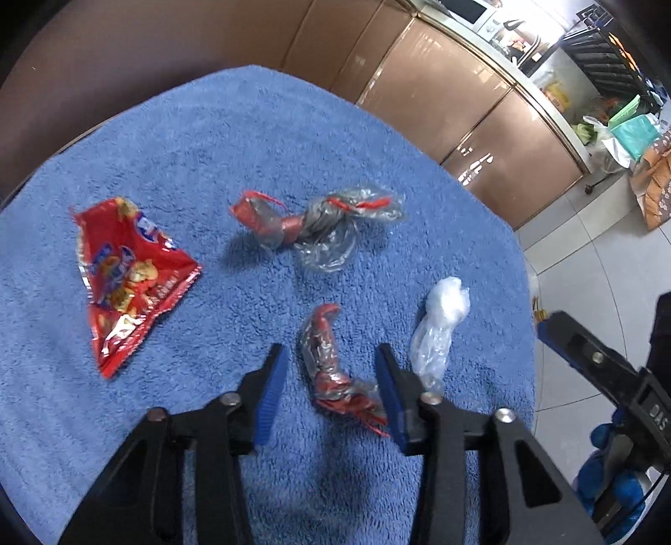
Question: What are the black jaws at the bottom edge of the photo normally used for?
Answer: Gripping and picking up objects

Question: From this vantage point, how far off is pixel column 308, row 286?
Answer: 17.3 centimetres.

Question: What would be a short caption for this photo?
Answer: Robot gripper above wrappers and crumpled plastic

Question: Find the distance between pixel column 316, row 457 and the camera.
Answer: 12.4 centimetres.

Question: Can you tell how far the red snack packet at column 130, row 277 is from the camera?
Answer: 10.7 centimetres.

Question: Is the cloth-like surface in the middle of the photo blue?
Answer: Yes, the surface is blue.

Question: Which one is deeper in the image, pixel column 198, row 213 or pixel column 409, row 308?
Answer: Pixel column 409, row 308.

